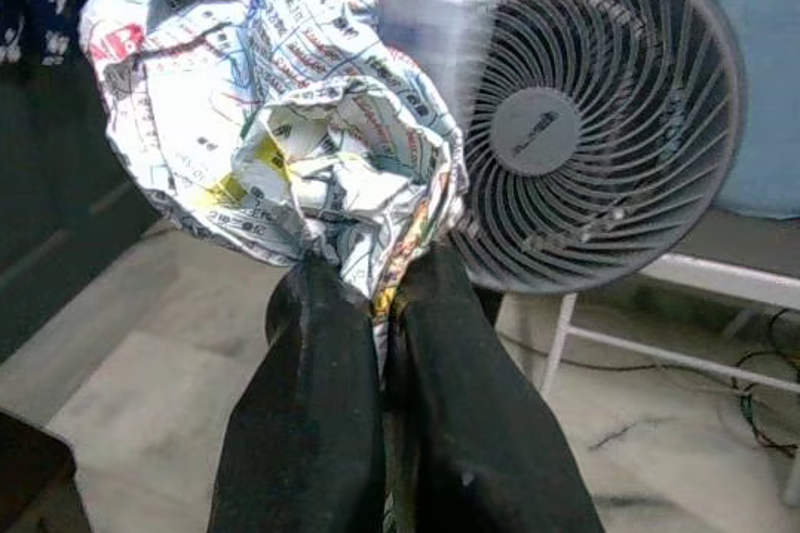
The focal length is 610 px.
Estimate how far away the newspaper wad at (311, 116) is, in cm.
9.9
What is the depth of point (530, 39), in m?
0.412
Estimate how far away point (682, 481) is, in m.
0.932
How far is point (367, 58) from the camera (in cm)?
9.3
